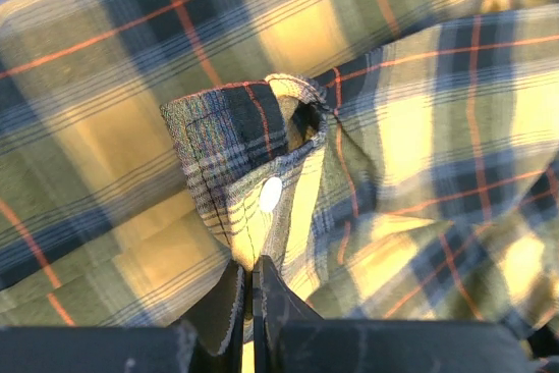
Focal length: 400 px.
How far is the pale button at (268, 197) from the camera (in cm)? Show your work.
True size: about 1.3 cm
Opposite edges: (263, 211), (277, 177)
Size in pixels = sqrt((277 - 263)^2 + (211 - 177)^2) = 37 px
Depth = focal length * true size / size in pixels = 400 * 1.3 / 37 = 14.1 cm
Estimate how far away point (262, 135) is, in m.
0.14
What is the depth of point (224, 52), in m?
0.24
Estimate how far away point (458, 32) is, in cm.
28.0
